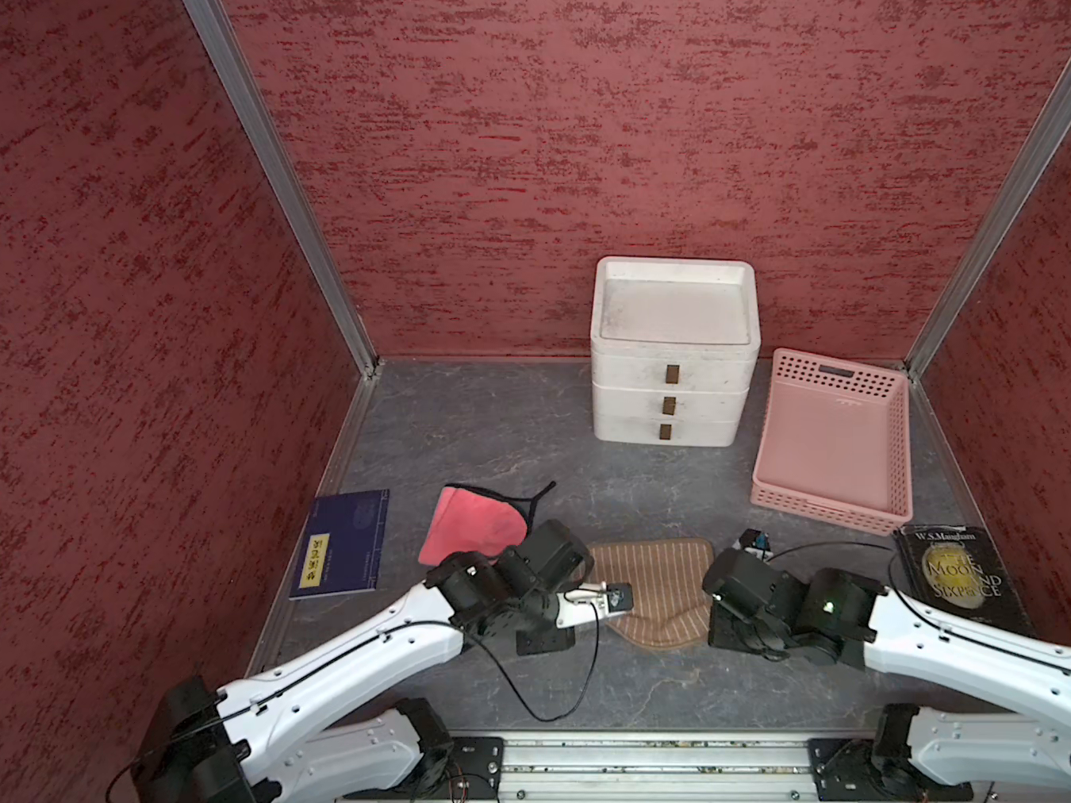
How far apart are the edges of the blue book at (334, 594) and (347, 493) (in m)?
0.177
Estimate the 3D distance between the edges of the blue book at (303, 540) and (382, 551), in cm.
13.4
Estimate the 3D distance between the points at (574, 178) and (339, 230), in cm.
44.2
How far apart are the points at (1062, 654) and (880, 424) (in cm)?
72.2
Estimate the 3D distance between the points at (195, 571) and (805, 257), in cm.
108.3
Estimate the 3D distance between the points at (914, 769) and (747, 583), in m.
0.299
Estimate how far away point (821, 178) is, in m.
0.946
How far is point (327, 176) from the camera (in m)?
0.952
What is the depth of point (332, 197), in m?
0.984
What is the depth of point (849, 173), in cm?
94.2
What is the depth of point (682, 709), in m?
0.807
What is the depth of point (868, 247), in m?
1.051
